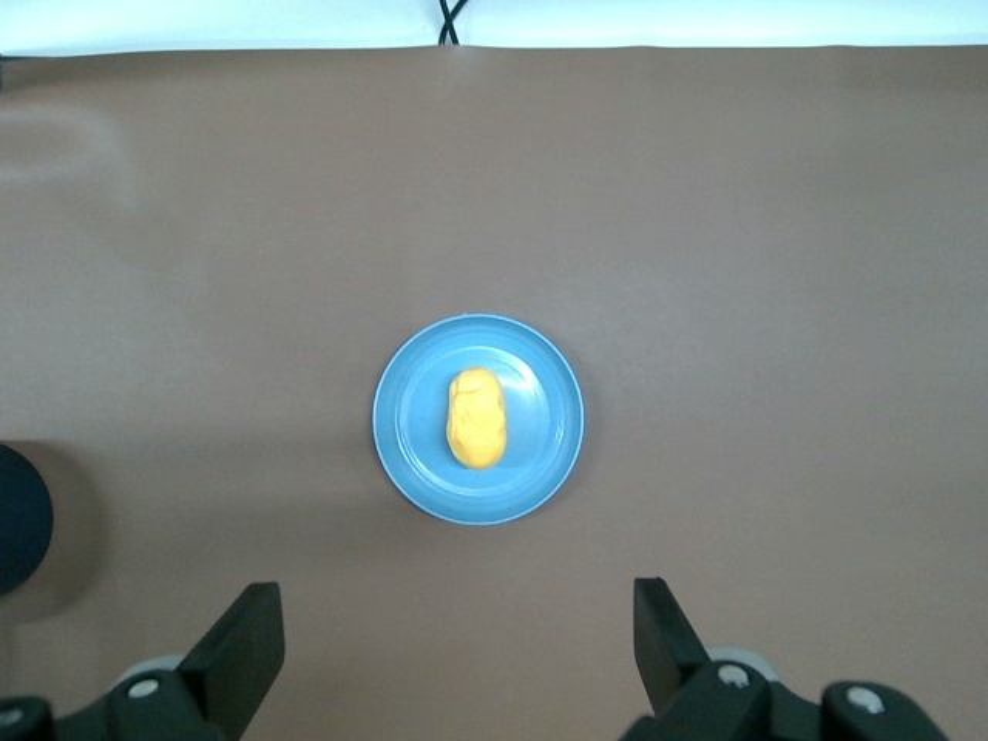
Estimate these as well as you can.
Using a camera-centered coordinate system with x right, y down, z forward, where is the yellow potato, in centimetres?
-1.6, 4.1, 52.1
